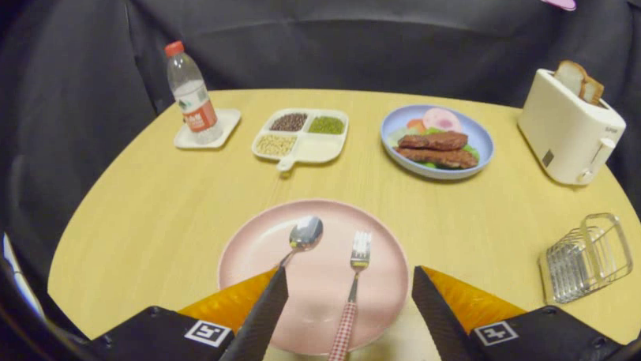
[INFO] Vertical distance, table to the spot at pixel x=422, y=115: 2 cm.
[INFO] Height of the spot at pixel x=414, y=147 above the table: 3 cm.
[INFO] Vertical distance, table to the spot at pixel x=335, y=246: 0 cm.
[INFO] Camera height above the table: 28 cm.
